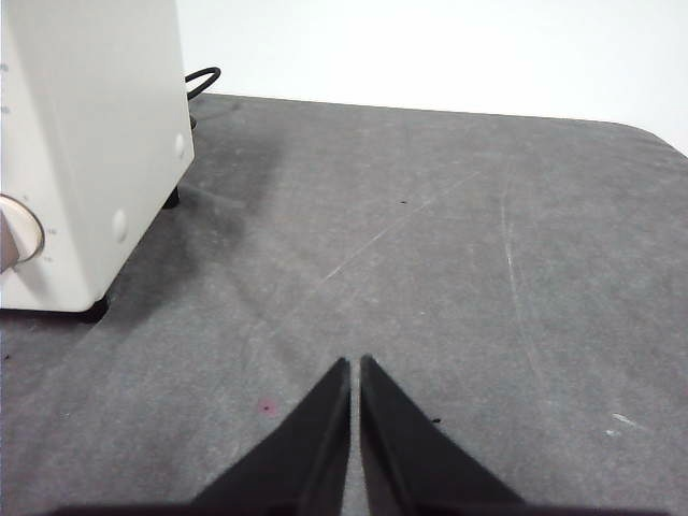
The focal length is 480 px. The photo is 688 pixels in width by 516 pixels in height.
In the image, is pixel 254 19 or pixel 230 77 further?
pixel 230 77

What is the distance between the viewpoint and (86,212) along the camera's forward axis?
0.239 m

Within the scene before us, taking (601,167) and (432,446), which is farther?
(601,167)

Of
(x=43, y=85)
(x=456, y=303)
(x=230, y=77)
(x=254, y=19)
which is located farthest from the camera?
(x=230, y=77)

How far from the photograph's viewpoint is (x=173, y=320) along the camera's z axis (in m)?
0.293

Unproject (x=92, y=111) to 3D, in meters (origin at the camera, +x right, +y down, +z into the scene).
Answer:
(-0.128, -0.072, 0.240)

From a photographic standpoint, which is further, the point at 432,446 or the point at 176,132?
the point at 176,132

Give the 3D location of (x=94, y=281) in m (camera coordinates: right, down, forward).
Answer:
(-0.134, 0.013, 0.252)

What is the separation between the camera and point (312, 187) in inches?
18.03

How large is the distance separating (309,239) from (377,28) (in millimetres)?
377

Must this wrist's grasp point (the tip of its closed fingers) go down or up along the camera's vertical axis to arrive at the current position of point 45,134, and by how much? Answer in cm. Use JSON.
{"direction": "up", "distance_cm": 8.1}

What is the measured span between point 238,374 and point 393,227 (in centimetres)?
19.5

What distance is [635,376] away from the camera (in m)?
0.283

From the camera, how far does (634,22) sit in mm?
615

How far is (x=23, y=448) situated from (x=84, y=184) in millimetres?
124

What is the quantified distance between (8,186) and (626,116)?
734 mm

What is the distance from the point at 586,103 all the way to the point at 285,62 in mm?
418

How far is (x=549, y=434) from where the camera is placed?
0.246 meters

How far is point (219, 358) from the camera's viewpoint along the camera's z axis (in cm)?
27.1

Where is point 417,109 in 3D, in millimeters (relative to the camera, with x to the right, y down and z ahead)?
(92, -209, 688)

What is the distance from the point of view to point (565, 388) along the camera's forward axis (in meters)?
0.272

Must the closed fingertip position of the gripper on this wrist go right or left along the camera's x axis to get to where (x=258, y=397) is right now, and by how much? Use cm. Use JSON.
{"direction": "left", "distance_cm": 5.0}

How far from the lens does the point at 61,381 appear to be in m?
0.251

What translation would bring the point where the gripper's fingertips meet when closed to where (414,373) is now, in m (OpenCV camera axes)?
(0.034, 0.036, 0.150)

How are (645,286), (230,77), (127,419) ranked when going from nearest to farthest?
(127,419)
(645,286)
(230,77)

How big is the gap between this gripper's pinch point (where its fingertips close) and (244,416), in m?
0.140

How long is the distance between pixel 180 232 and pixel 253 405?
177 mm
